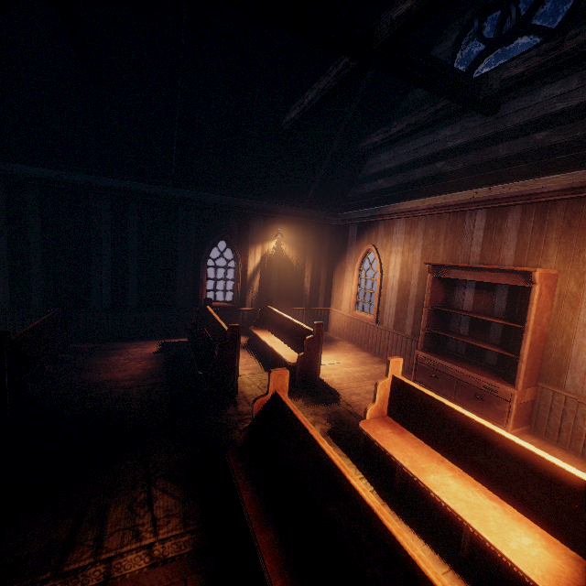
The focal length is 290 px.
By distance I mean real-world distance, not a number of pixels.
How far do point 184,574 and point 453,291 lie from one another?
6.14 meters

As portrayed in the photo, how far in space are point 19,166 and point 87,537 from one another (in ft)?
24.8

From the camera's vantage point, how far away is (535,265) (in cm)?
484

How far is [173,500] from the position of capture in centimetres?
297

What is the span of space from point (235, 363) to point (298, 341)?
1.77m

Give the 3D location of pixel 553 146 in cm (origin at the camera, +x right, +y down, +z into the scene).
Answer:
(415, -233, 467)

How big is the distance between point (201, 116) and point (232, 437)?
6.76 metres

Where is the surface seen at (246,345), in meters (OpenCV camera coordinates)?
(-1.30, 1.48, 8.23)

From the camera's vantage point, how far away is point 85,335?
747 cm

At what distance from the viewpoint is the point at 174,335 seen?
27.5ft

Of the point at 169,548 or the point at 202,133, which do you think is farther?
the point at 202,133

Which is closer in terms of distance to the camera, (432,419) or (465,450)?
(465,450)

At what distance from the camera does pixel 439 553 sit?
2674 millimetres

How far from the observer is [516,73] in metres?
4.65

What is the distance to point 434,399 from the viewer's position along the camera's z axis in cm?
336

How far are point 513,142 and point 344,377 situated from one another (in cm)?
548

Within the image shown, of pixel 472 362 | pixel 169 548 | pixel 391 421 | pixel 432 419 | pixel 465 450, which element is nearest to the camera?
pixel 169 548

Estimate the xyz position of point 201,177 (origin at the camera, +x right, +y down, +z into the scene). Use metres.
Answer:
(-2.48, -3.15, 7.98)

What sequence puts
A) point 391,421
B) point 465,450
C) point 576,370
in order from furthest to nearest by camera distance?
point 576,370 → point 391,421 → point 465,450

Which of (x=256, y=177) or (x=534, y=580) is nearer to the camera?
(x=534, y=580)

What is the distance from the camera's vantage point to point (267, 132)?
24.3 ft

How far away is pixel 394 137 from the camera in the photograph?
278 inches

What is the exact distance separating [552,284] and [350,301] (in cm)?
538
